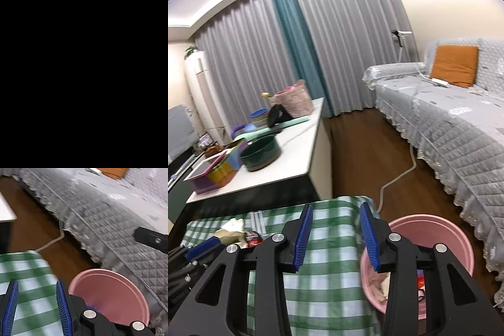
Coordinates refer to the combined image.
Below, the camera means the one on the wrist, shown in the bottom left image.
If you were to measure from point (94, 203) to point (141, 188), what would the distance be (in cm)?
69.5

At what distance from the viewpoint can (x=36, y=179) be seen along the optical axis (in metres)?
1.256

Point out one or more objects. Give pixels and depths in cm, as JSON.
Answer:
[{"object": "checked worktop", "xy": [27, 270], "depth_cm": 35.5}]

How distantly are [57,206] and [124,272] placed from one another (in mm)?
645

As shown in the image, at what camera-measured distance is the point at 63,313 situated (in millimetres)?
88

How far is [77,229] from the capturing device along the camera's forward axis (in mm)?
977

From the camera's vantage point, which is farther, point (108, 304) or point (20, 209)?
point (20, 209)

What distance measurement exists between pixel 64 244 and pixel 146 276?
0.590m

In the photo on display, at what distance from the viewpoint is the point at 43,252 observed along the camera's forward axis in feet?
3.087

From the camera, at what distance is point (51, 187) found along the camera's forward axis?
1104mm

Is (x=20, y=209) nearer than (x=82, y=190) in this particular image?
No

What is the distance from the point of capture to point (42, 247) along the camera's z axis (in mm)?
969

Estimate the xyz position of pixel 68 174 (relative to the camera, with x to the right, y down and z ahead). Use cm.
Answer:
(-7.9, -48.7, 95.8)

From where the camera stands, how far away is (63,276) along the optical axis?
2.784 feet

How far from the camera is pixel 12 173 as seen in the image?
1.907 meters

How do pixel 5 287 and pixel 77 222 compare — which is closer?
pixel 5 287

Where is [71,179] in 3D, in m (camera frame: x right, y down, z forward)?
(-0.059, -0.448, 0.941)

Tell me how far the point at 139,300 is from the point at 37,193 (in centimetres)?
116.7
